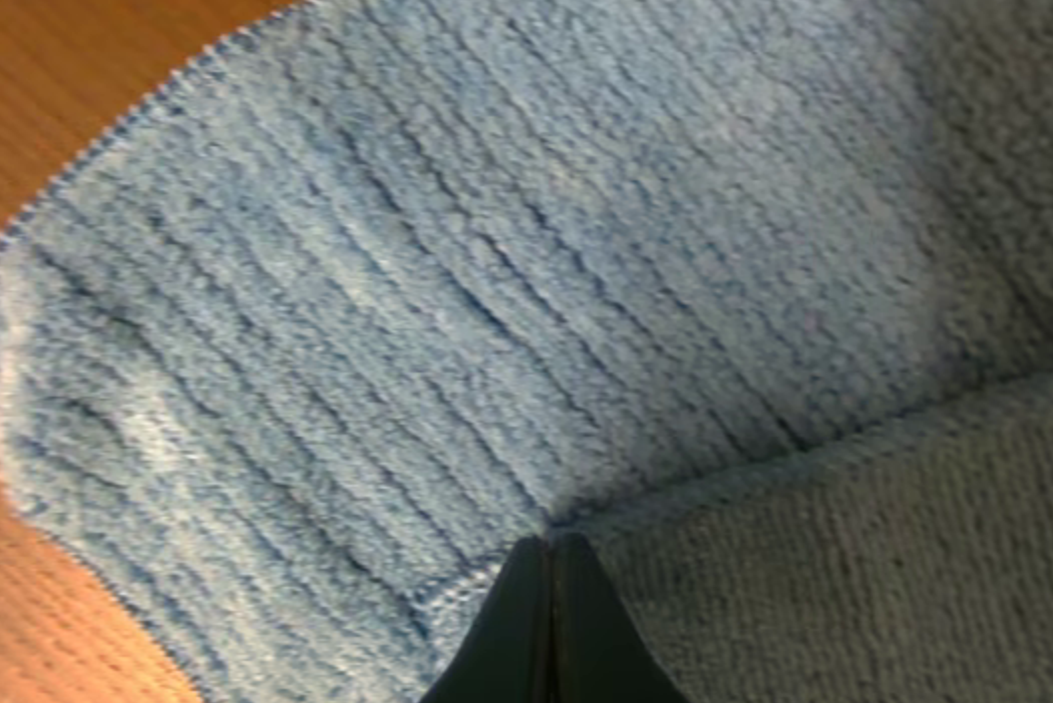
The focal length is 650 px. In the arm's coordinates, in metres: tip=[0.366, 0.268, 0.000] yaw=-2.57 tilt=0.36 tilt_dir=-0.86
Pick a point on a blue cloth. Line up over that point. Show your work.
Blue cloth: at (519, 261)
Going straight down, the gripper lands at: (544, 562)
Offset right in the picture ≈ -0.004 m
Offset up in the picture ≈ 0.048 m
Picture right, in the arm's axes = (cos(yaw), sin(yaw)) = (cos(-2.57), sin(-2.57)) = (-0.841, -0.541)
Picture up, in the arm's axes = (-sin(yaw), cos(yaw)) = (0.541, -0.841)
Move = offset right · picture right + offset up · picture up = -0.004 · (-0.841, -0.541) + 0.048 · (0.541, -0.841) = (0.029, -0.038) m
Target = tip + move = (0.366, 0.268) + (0.029, -0.038) = (0.395, 0.230) m
Length of the move = √(0.029² + (-0.038)²) = 0.048 m
Lined up to begin with (within 0.02 m)? 0.048 ≥ 0.02, so no
